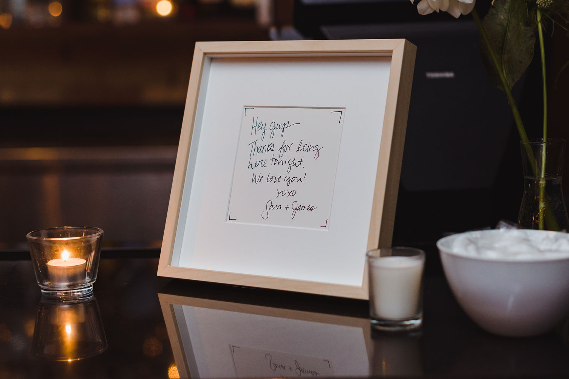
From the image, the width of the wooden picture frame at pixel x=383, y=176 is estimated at 0.252 m.
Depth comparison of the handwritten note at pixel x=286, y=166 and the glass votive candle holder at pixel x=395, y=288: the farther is the handwritten note.
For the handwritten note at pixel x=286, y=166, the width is 0.129 m.
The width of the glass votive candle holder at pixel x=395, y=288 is 0.047 m.
